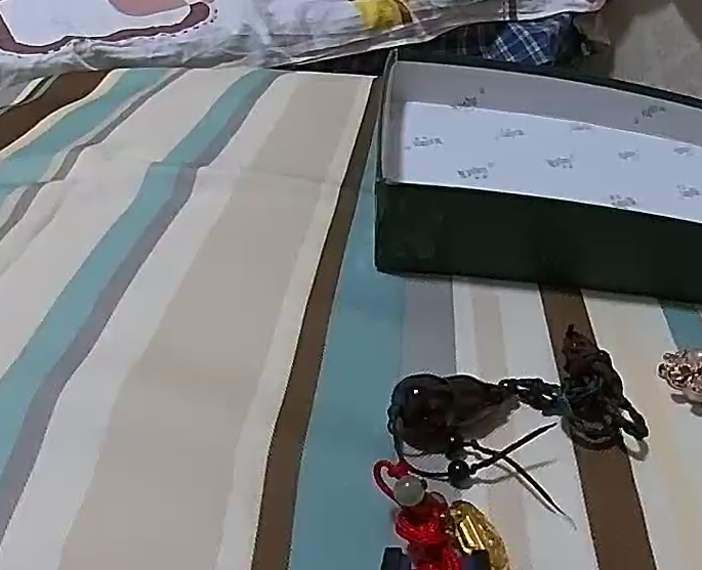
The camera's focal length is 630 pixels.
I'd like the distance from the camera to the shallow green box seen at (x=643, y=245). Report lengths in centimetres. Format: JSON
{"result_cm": 21.3}
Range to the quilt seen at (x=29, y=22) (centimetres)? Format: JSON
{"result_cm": 56.1}
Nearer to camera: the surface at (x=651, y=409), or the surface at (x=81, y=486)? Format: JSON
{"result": "surface at (x=81, y=486)"}
